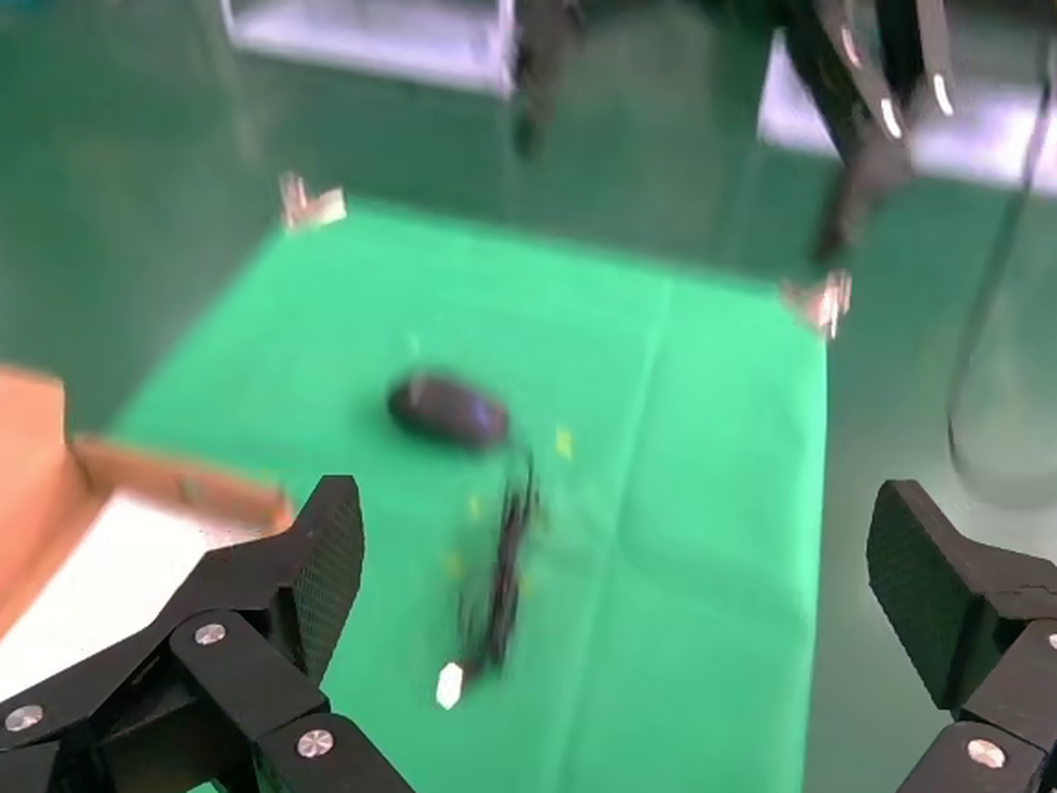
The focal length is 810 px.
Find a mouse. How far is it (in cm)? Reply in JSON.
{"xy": [442, 407], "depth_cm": 63.3}
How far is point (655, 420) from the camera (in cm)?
67.5
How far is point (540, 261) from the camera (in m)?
0.798
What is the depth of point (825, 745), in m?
0.517
